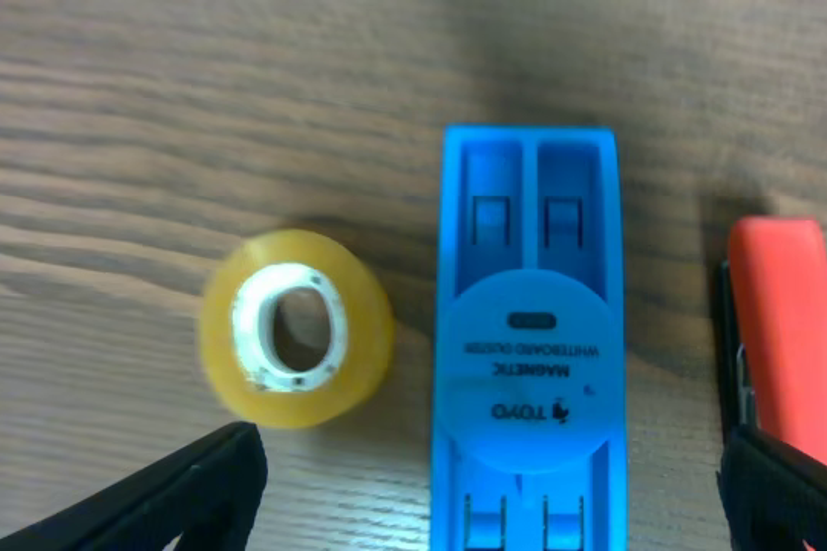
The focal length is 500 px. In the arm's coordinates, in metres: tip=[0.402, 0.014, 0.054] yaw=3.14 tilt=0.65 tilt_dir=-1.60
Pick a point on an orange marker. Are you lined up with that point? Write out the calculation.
Orange marker: at (794, 352)
Where the gripper would land, going straight down: (482, 431)
Error right in the image ≈ 0.079 m
Error up in the image ≈ 0.021 m
Image right, in the arm's axes = (cos(yaw), sin(yaw)) = (cos(3.14), sin(3.14)) = (-1.000, 0.002)
Image up, in the arm's axes = (-sin(yaw), cos(yaw)) = (-0.002, -1.000)
Move = error right · image right + error up · image up = 0.079 · (-1.000, 0.002) + 0.021 · (-0.002, -1.000) = (-0.079, -0.021) m
New position = tip + move = (0.402, 0.014) + (-0.079, -0.021) = (0.323, -0.007) m
Length of the move = √((-0.079)² + (-0.021)²) = 0.082 m
Lined up (within 0.02 m)? 0.082 ≥ 0.02, so no
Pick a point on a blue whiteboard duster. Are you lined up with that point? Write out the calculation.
Blue whiteboard duster: at (529, 352)
Where the gripper would land, going straight down: (482, 431)
Error right in the image ≈ 0.012 m
Error up in the image ≈ 0.021 m
Image right, in the arm's axes = (cos(yaw), sin(yaw)) = (cos(3.14), sin(3.14)) = (-1.000, 0.002)
Image up, in the arm's axes = (-sin(yaw), cos(yaw)) = (-0.002, -1.000)
Move = error right · image right + error up · image up = 0.012 · (-1.000, 0.002) + 0.021 · (-0.002, -1.000) = (-0.012, -0.021) m
New position = tip + move = (0.402, 0.014) + (-0.012, -0.021) = (0.390, -0.007) m
Length of the move = √((-0.012)² + (-0.021)²) = 0.024 m
Lined up (within 0.02 m)? 0.024 ≥ 0.02, so no
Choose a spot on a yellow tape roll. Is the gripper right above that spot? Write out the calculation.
Yellow tape roll: at (296, 325)
Where the gripper would land, going straight down: (482, 431)
Error right in the image ≈ -0.060 m
Error up in the image ≈ 0.030 m
Image right, in the arm's axes = (cos(yaw), sin(yaw)) = (cos(3.14), sin(3.14)) = (-1.000, 0.002)
Image up, in the arm's axes = (-sin(yaw), cos(yaw)) = (-0.002, -1.000)
Move = error right · image right + error up · image up = -0.060 · (-1.000, 0.002) + 0.030 · (-0.002, -1.000) = (0.060, -0.030) m
New position = tip + move = (0.402, 0.014) + (0.060, -0.030) = (0.462, -0.016) m
Length of the move = √(0.060² + (-0.030)²) = 0.067 m
Lined up (within 0.02 m)? 0.067 ≥ 0.02, so no
